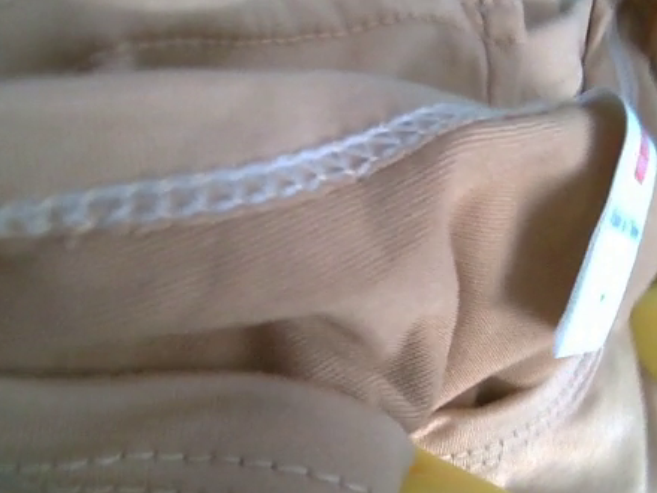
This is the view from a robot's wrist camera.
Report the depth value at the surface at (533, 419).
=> 4.2 inches
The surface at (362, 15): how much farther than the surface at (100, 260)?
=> 1.8 inches
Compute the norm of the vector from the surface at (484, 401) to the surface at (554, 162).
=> 1.7 inches
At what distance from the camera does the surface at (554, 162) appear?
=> 3.3 inches
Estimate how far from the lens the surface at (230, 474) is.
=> 2.1 inches
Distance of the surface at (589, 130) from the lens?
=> 3.3 inches
